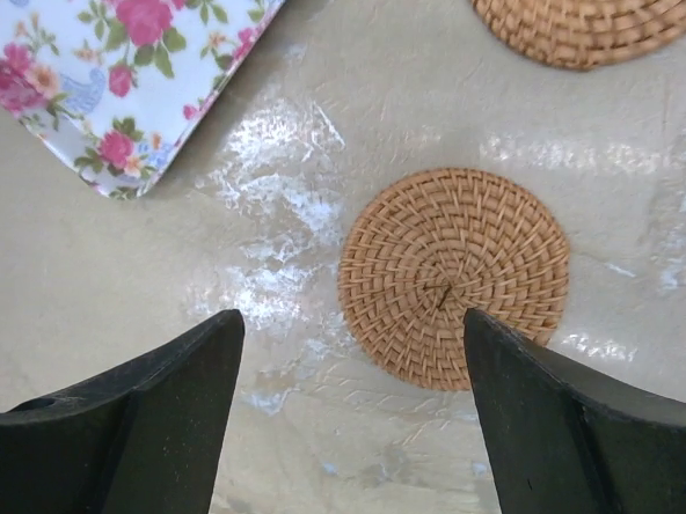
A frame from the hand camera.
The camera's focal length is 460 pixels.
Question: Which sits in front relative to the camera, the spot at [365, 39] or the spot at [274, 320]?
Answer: spot at [365, 39]

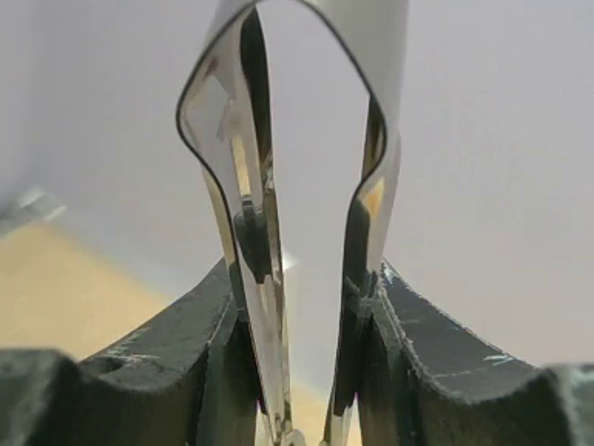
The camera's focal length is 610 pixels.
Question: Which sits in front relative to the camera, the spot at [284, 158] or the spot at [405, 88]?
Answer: spot at [405, 88]

